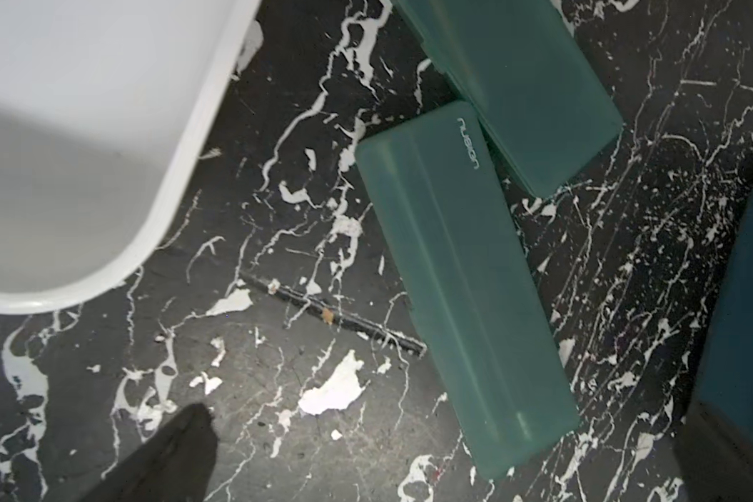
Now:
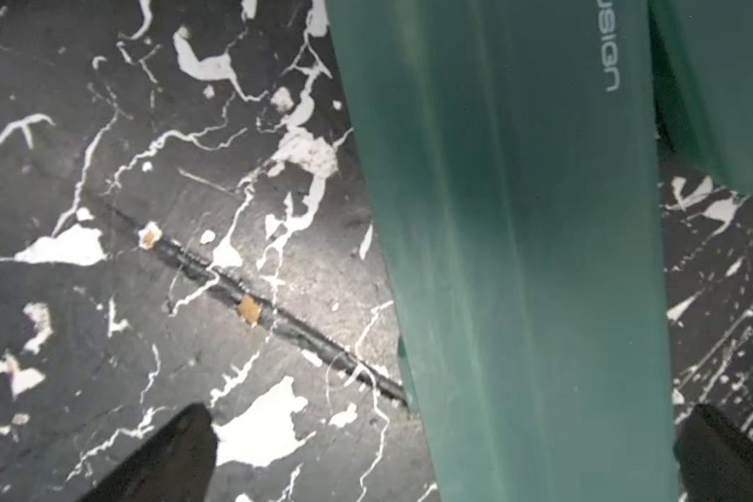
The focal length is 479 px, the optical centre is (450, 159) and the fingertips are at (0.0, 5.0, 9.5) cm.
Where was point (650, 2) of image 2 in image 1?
[484, 130]
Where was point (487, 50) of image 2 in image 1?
[422, 162]
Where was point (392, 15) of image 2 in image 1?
[380, 155]
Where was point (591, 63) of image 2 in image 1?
[465, 159]
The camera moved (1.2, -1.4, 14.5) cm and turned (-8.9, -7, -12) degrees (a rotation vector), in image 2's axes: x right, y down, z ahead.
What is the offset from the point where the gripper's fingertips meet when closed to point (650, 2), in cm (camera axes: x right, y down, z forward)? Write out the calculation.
Same point in image 1: (484, 130)
Lens distortion: small
Corrected for the turn = (484, 130) rotated by (8.9, 7, 12) degrees = (558, 68)
Shift in x = 558 - 650 = -92 px
Pixels from centre = 558 - 450 = 108 px
Depth = (focal length * move right - pixels from centre * move ahead) / shift = (479 * 1.2 - 108 * 14.5) / (-92) = (574.8 - 1566) / (-92) = -991.2 / (-92) = 10.8 cm
Right of the camera: about 4.5 cm
Down from the camera: about -3.3 cm
Offset = (right, down, depth) - fingertips = (4.5, -3.3, 10.8) - (0.0, 5.0, 9.5) = (4.5, -8.3, 1.3) cm
Between the fingers? no
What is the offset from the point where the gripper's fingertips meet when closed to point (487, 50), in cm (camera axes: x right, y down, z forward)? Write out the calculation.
Same point in image 1: (422, 162)
Lens distortion: small, but non-square pixels can throw off triangulation
Estimated depth: about 10.0 cm
Right of the camera: about 0.8 cm
Down from the camera: about -2.1 cm
Offset = (right, down, depth) - fingertips = (0.8, -2.1, 10.0) - (0.0, 5.0, 9.5) = (0.8, -7.1, 0.5) cm
Between the fingers? no
